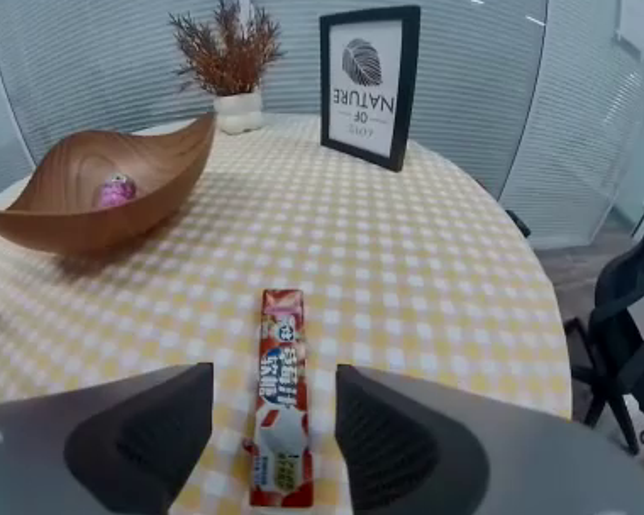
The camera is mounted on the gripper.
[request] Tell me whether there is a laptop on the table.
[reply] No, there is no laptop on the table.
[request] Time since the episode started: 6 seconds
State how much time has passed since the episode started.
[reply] 6 seconds
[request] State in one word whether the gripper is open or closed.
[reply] Open
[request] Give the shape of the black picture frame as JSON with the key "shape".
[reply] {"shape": "rectangular"}
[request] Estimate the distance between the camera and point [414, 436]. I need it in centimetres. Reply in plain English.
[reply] Point [414, 436] sits about 5.6 cm away.
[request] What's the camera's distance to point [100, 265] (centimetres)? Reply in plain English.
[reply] Point [100, 265] sits about 18.1 cm away.
